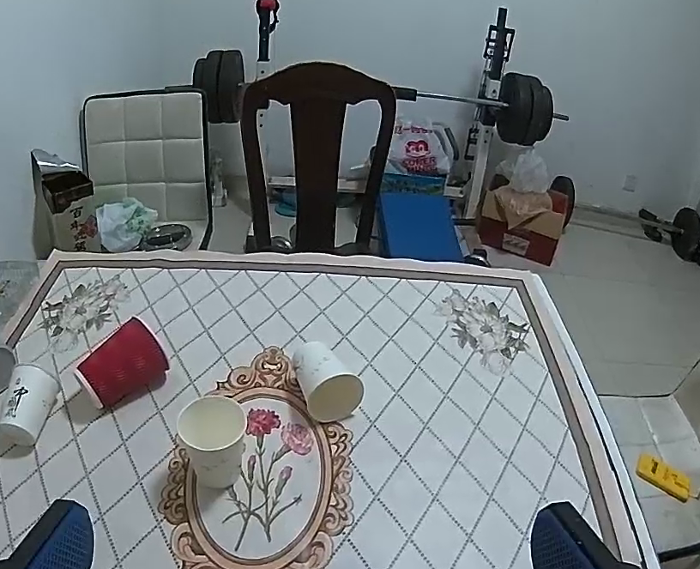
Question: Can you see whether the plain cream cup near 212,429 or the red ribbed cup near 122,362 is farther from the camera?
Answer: the red ribbed cup

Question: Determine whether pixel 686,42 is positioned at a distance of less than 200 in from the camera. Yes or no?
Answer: yes

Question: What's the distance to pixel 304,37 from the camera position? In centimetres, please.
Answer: about 227.0 cm

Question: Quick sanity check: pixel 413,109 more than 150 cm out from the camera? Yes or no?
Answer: yes

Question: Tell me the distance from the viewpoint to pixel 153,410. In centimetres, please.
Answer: about 65.4 cm

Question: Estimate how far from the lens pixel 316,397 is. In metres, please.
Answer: about 0.638 m

